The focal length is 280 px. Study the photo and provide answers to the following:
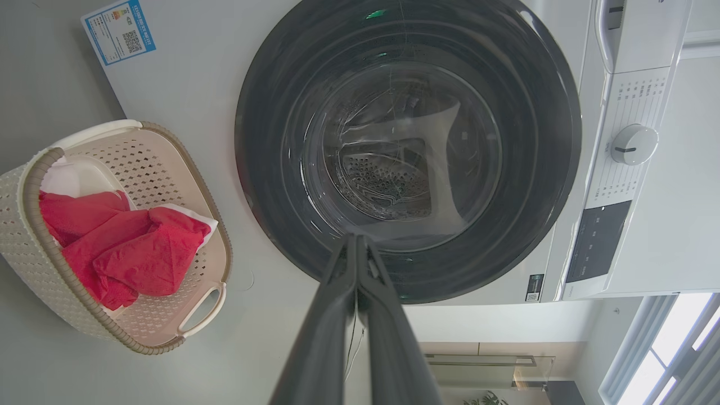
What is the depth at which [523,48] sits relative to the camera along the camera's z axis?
285mm
